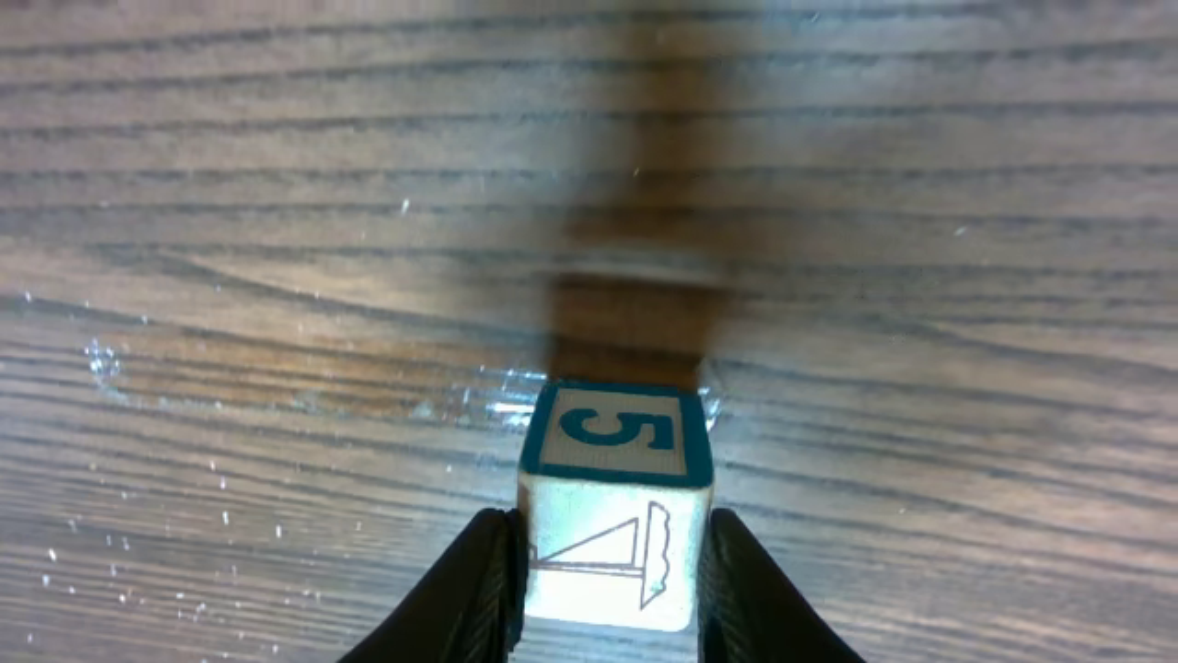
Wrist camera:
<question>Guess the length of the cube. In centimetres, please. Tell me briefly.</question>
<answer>4.0 cm.</answer>
